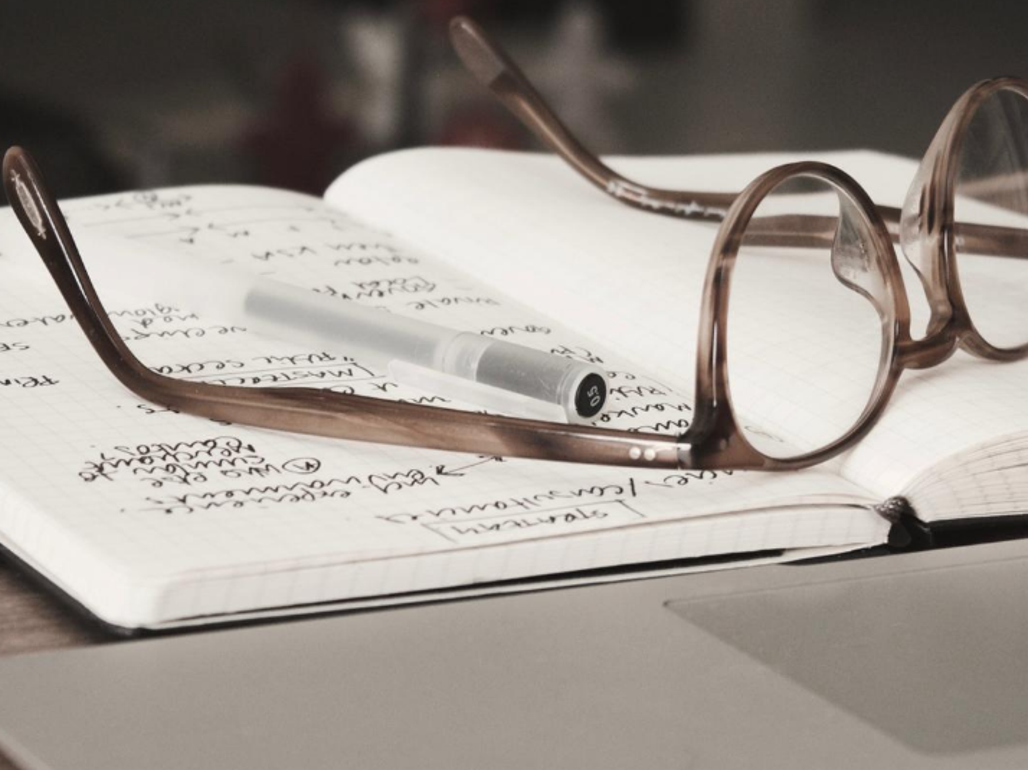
- Along the viewing direction, how far away is the tortoiseshell frame at 711,321? Give it in mm. No need to be exact. Number only.
= 422
- Based on this photo, what's the distance between the tortoiseshell frame at 711,321 and the surface at 864,472? Give it in mm. No need to be exact. Number only.
= 34
- The eyeglasses — depth? Give it in mm. No need to be exact. Number only.
= 483
- From where the camera sits, does the white pen lie nearer than the surface at 451,206? Answer yes or no.
= yes
- Distance of the surface at 490,452 from the lens? Give it in mm. No need to be exact. Number only.
= 423
- Now find how far the white pen at 357,333 is from the eyeglasses at 755,295. Give it in mm. No need to be exact. Number only.
= 66
- Which has more distance from the camera: the surface at 462,207 or the surface at 864,472?
= surface at 462,207
- Say how far the surface at 462,207 is from the surface at 451,206. Give it in mm. No need to be exact. Number only.
= 3
